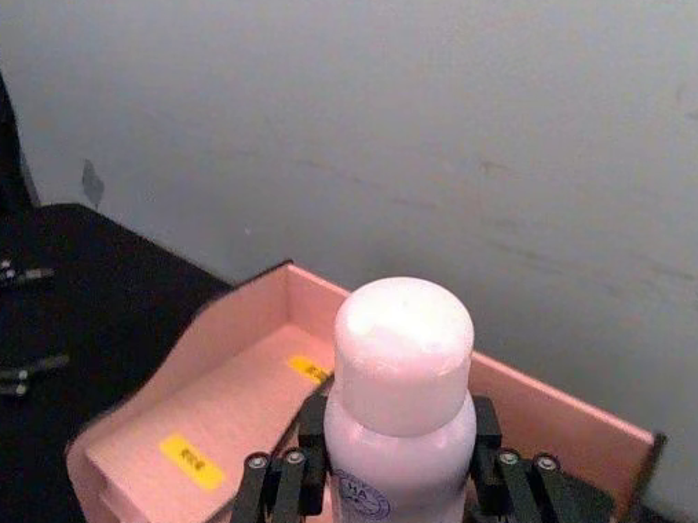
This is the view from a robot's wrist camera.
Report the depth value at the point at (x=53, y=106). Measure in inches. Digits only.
31
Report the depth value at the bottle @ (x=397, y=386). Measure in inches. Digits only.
5
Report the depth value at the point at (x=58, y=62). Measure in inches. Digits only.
28
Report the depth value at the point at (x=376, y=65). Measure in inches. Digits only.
16
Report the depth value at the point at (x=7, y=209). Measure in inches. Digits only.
36
